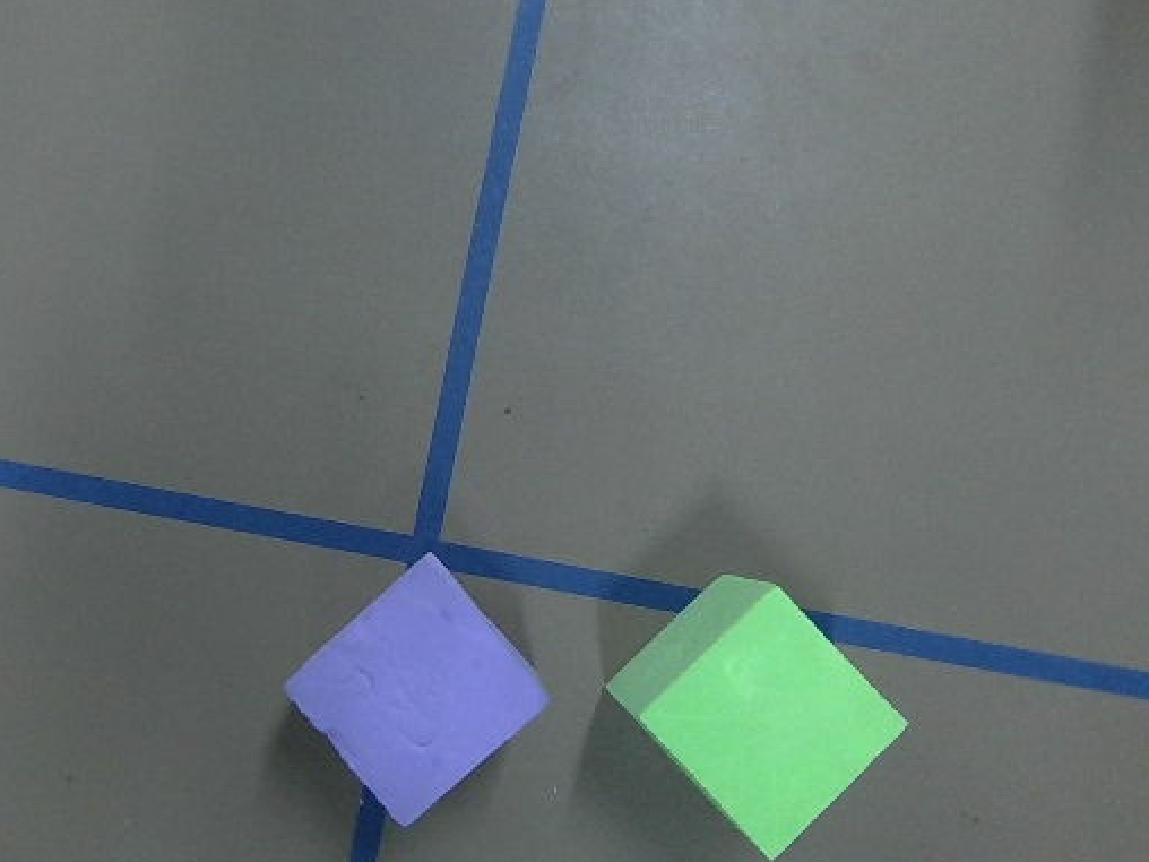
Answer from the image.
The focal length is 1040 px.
To correct an aim that landed on the green cube at (754,702) when the purple cube at (417,691) was the target, which way in the image should it move, left or right? Answer in JSON.
=> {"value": "left"}
If a scanner moves across this frame right to left, which of the green cube at (754,702) or the purple cube at (417,691) gets scanned earlier? Answer in JSON.
=> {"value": "the green cube"}
